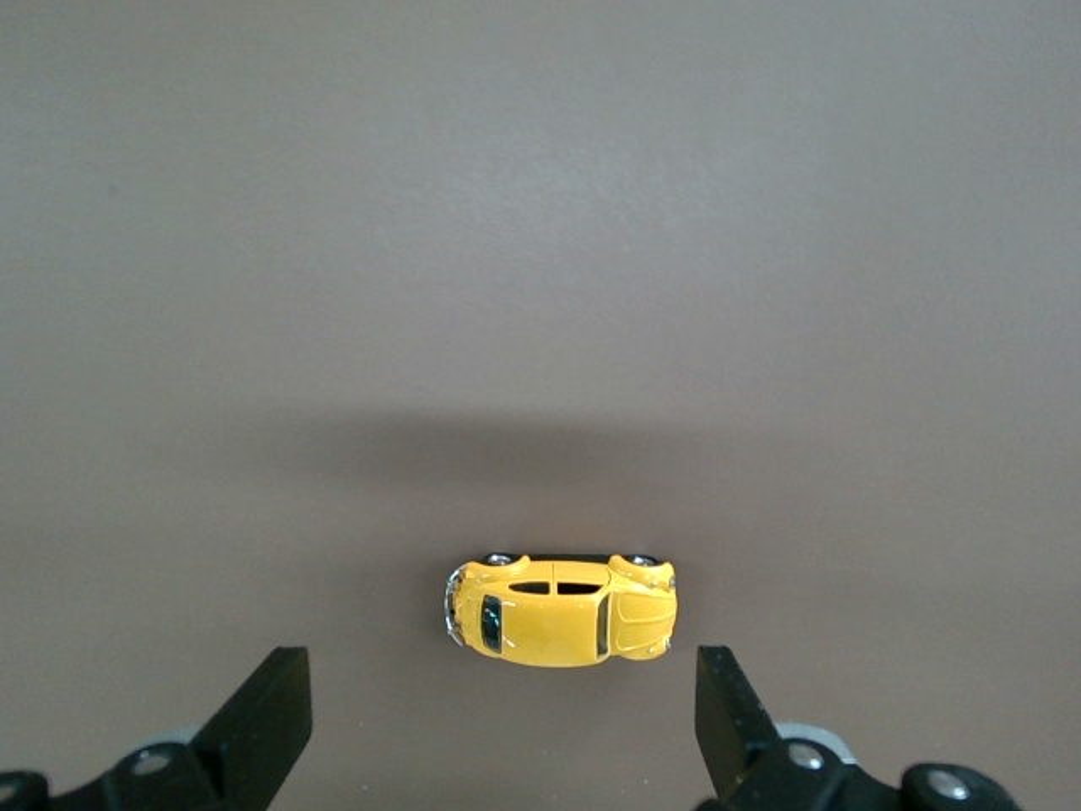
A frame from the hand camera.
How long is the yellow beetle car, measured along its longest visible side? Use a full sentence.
The physical length of the yellow beetle car comes to roughly 4.3 inches.
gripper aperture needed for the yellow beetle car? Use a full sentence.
The width of the yellow beetle car is 2.0 inches.
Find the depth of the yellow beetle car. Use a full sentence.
The camera's distance to the yellow beetle car comes out to 11.4 inches.
